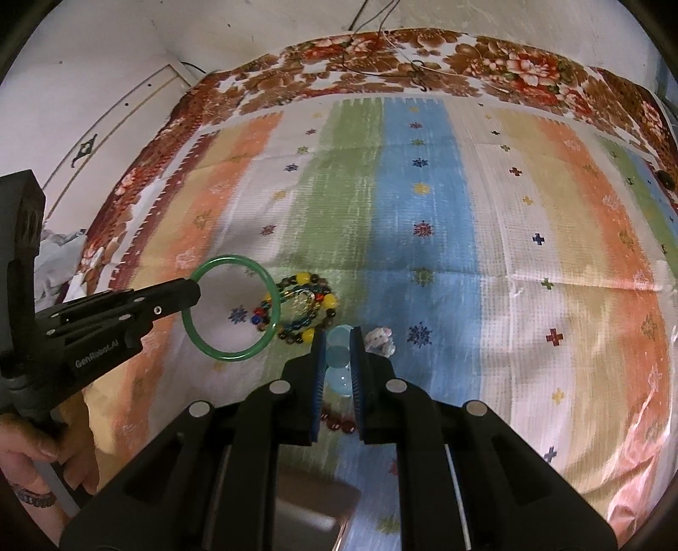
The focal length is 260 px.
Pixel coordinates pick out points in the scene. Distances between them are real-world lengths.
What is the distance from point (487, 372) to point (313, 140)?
417 mm

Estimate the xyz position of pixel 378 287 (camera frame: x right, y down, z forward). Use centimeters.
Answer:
(3.8, 1.2, 25.1)

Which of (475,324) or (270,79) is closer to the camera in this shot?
(475,324)

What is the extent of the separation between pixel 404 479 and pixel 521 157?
0.43m

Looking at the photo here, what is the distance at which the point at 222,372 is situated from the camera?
238mm

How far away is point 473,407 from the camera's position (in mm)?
64

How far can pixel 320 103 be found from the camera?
48.0 centimetres

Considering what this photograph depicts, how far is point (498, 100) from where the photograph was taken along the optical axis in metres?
0.39

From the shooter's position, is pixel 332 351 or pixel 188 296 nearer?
pixel 332 351

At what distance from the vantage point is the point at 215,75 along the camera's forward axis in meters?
0.75

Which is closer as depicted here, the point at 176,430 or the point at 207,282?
the point at 176,430

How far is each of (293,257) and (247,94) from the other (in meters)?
0.67

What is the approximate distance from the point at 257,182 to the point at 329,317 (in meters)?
0.25

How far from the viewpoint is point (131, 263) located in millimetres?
370

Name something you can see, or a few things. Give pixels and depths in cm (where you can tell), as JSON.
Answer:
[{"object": "pale blue bead bracelet", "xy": [338, 354]}, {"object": "small white charm", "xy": [380, 341], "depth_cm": 22.1}, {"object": "multicolour bead bracelet", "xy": [303, 307]}, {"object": "grey box", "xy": [314, 507]}, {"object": "dark red bead bracelet", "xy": [337, 422]}, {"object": "striped cloth", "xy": [530, 254], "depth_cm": 22.6}]

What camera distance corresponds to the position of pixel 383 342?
22.1 cm

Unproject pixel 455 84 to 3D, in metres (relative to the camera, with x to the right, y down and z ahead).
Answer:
(0.276, -0.452, 0.447)

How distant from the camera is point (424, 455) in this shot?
0.161ft
